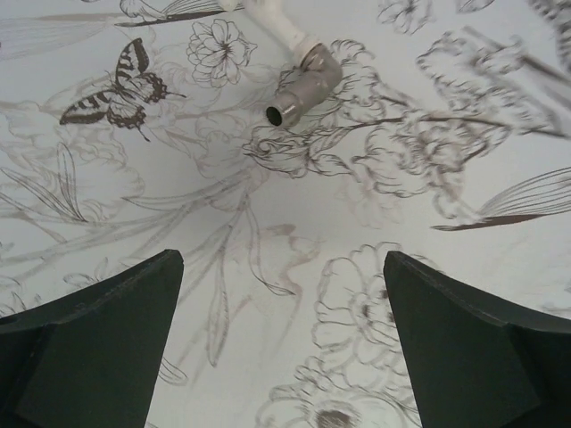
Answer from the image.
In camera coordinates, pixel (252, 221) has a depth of 256 millimeters.
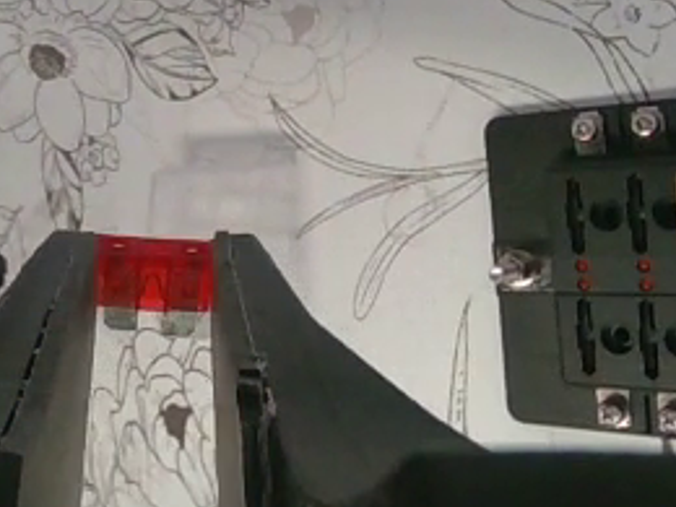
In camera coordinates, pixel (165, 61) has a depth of 368 millimeters.
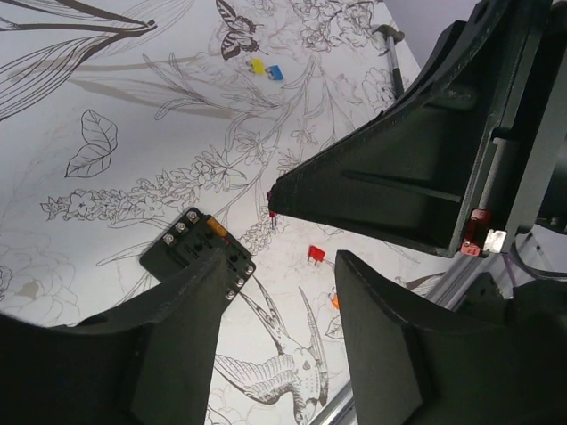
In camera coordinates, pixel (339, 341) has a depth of 370 millimeters.
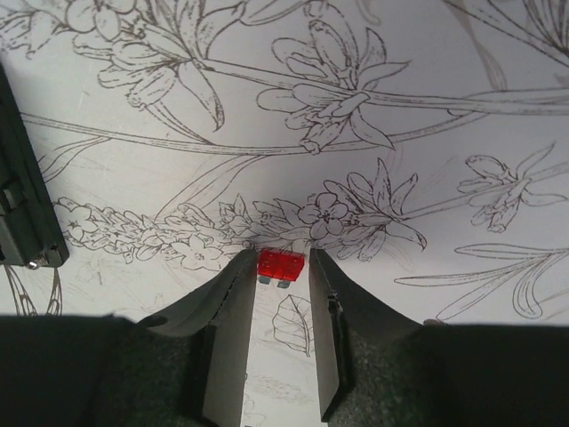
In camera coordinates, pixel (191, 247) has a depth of 148 millimeters.
